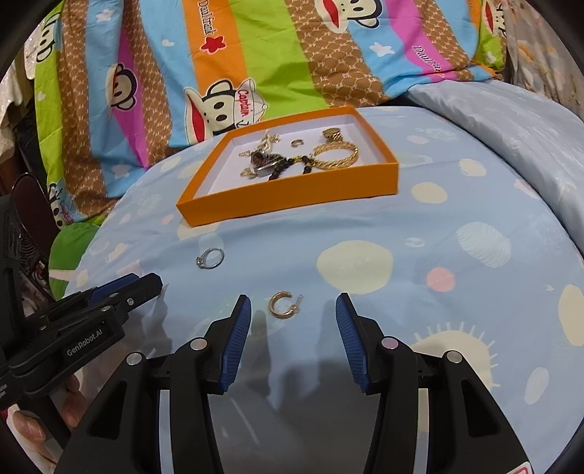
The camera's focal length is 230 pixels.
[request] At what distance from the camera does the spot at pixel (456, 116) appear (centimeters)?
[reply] 24.8 cm.
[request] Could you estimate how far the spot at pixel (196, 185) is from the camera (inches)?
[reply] Roughly 9.3 in from the viewpoint.
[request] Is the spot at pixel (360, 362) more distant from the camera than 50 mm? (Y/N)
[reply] Y
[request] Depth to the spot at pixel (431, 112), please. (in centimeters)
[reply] Roughly 31.8 cm.
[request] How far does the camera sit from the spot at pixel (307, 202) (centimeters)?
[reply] The depth is 19.3 cm.
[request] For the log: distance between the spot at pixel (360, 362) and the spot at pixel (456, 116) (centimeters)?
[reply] Estimated: 38.8 cm.
